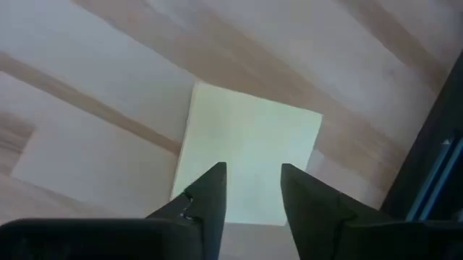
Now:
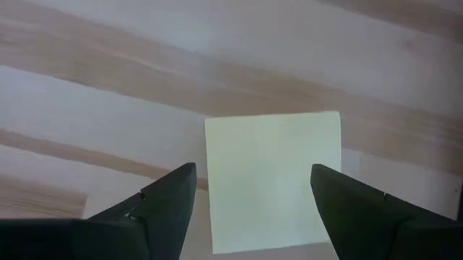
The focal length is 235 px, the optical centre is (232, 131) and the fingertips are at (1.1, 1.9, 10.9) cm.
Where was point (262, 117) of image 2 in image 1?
[256, 99]
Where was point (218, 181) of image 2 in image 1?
[193, 149]
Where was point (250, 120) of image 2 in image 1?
[240, 97]
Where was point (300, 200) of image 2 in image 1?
[264, 187]
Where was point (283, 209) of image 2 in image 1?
[248, 189]
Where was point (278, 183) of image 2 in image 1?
[249, 166]
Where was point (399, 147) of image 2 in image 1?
[352, 158]
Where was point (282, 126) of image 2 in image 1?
[268, 114]
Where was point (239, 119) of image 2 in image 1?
[230, 93]
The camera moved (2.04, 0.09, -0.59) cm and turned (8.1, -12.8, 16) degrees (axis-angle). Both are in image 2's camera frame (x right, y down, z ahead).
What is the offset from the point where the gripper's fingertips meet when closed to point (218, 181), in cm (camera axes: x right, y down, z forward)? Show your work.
Same point in image 1: (193, 149)
Lens distortion: small
Corrected for the turn = (193, 149) rotated by (-8.1, 12.8, -16) degrees = (256, 185)
Disparity in x = 256 - 218 = 38 px
Pixels from centre = 256 - 232 = 24 px
Depth = (focal length * move right - pixels from centre * move ahead) / disparity = (235 * 2.04 - 24 * (-0.59)) / 38 = (479.4 - (-14.16)) / 38 = 493.56 / 38 = 13.0 cm
Right of the camera = (x - centre x) * depth / focal length = (218 - 232) * 13.0 / 235 = -0.8 cm
Down from the camera = (y - centre y) * depth / focal length = (181 - 131) * 13.0 / 235 = 2.8 cm
Offset = (right, down, depth) - fingertips = (-0.8, 2.8, 13.0) - (1.1, 1.9, 10.9) = (-1.9, 0.9, 2.1) cm
If I closed now, would that point be between the fingertips? no
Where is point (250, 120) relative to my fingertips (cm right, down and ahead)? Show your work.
Same point in image 1: (240, 97)
Lens distortion: small
Corrected for the turn = (240, 97) rotated by (-8.1, 12.8, -16) degrees = (287, 121)
Disparity in x = 287 - 250 = 37 px
Pixels from centre = 287 - 232 = 55 px
Depth = (focal length * move right - pixels from centre * move ahead) / disparity = (235 * 2.04 - 55 * (-0.59)) / 37 = (479.4 - (-32.45)) / 37 = 511.85 / 37 = 13.8 cm
Right of the camera = (x - centre x) * depth / focal length = (250 - 232) * 13.8 / 235 = 1.1 cm
Down from the camera = (y - centre y) * depth / focal length = (120 - 131) * 13.8 / 235 = -0.6 cm
Offset = (right, down, depth) - fingertips = (1.1, -0.6, 13.8) - (1.1, 1.9, 10.9) = (0.0, -2.5, 2.9) cm
If I closed now, would that point be between the fingertips? no
